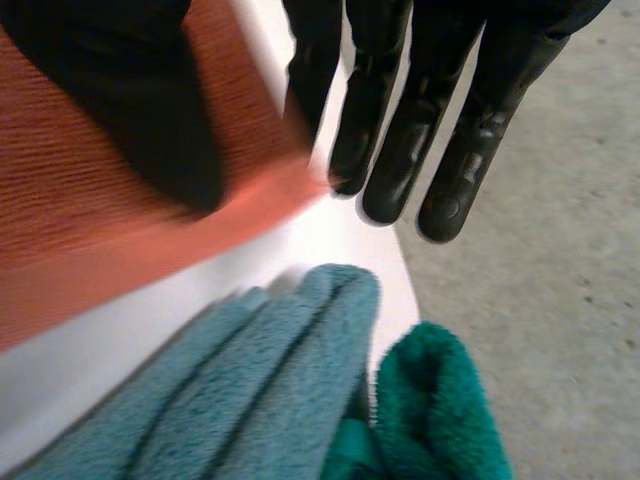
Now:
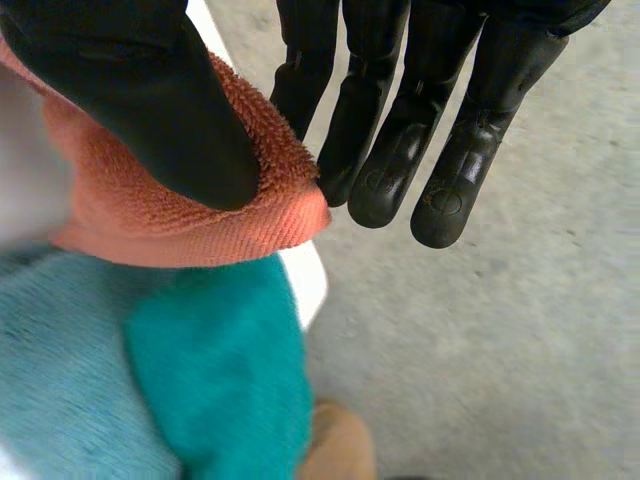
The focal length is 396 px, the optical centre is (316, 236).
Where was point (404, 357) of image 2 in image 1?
[502, 420]
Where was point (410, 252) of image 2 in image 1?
[537, 303]
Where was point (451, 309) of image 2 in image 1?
[579, 378]
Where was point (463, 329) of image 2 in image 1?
[591, 404]
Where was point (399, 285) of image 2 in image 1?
[513, 339]
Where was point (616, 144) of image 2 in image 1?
out of view
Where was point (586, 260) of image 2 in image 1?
out of view
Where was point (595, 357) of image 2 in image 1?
out of view
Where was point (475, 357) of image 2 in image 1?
[600, 438]
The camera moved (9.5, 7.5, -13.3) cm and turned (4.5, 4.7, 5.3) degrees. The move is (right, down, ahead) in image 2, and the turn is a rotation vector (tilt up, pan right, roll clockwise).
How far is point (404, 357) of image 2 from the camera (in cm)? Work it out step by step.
Same point in image 1: (502, 420)
Lens distortion: small
Without the rotation = (502, 420) rotated by (-4.5, -4.7, -5.3) degrees = (487, 435)
Parallax in x = 487 - 404 = 83 px
Pixels from centre = 487 - 316 = 171 px
Depth = (focal length · move right - pixels from centre · move ahead) / parallax = (396 · 9.5 - 171 · (-13.3)) / 83 = (3762 - (-2274.3)) / 83 = 6036.3 / 83 = 72.7 cm
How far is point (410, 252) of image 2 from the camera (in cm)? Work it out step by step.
Same point in image 1: (537, 303)
Lens distortion: small
Without the rotation = (537, 303) rotated by (-4.5, -4.7, -5.3) degrees = (505, 313)
Parallax in x = 505 - 410 = 95 px
Pixels from centre = 505 - 316 = 189 px
Depth = (focal length · move right - pixels from centre · move ahead) / parallax = (396 · 9.5 - 189 · (-13.3)) / 95 = (3762 - (-2513.7)) / 95 = 6275.7 / 95 = 66.1 cm
